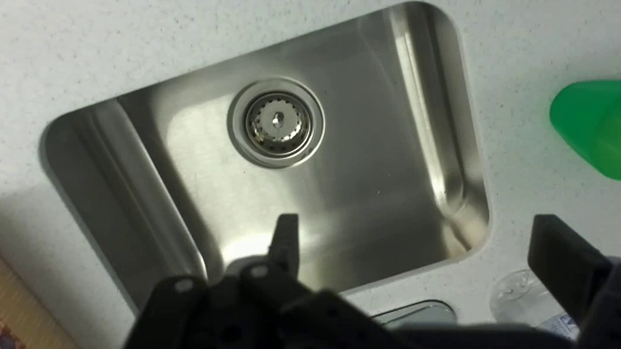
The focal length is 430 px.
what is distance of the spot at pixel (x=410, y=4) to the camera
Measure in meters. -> 0.421 meters.
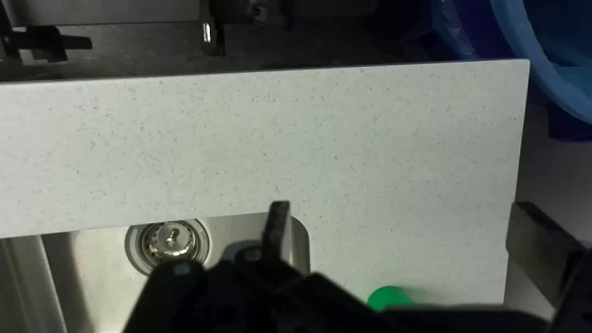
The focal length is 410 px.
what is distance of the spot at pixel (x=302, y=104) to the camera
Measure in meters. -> 0.422 meters.
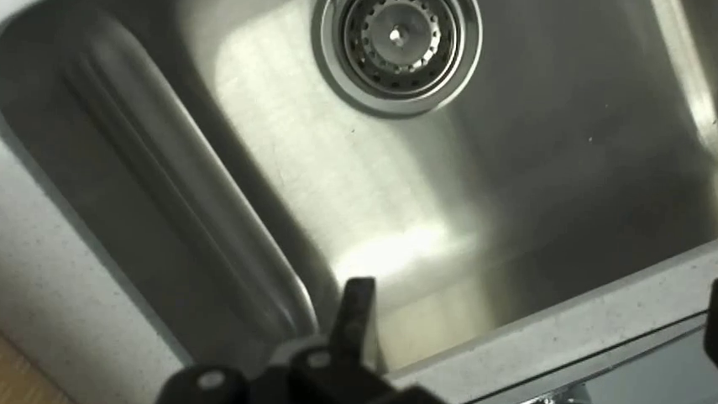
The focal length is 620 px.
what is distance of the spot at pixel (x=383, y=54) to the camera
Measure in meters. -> 0.462 meters.
